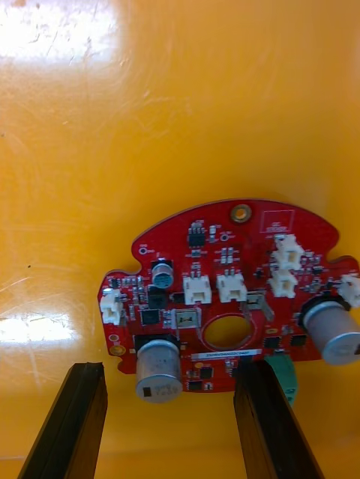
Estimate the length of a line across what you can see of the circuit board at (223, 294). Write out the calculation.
Actual size ≈ 8.2 cm
Edge pixels: (105, 338), (326, 257)
Size in the image = √((326 - 105)² + (338 - 257)²) = 235 px
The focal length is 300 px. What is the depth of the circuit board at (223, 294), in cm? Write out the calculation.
Depth = focal length · actual size / size in the image = 300 · 8.2 / 235 = 10.5 cm
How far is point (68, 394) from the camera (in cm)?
8.9
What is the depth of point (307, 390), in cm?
13.1
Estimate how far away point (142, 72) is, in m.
0.086
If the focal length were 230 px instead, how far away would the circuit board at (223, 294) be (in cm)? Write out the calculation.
Depth = focal length · actual size / size in the image = 230 · 8.2 / 235 = 8.0 cm
